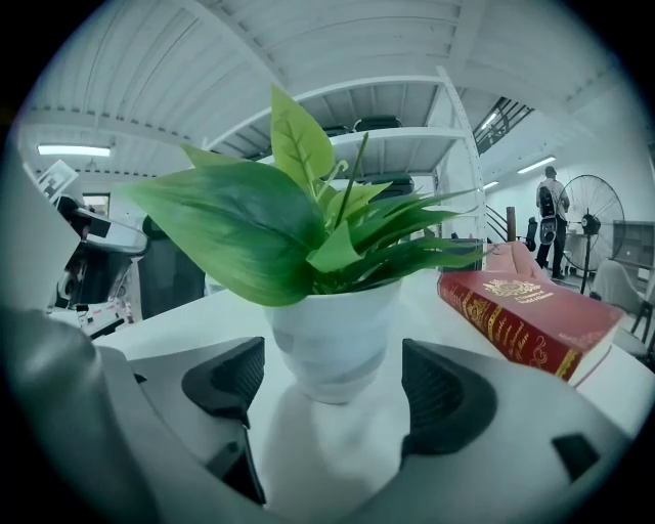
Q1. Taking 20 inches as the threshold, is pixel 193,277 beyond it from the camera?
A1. yes

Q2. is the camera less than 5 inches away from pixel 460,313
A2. no

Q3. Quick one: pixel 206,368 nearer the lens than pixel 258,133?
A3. yes

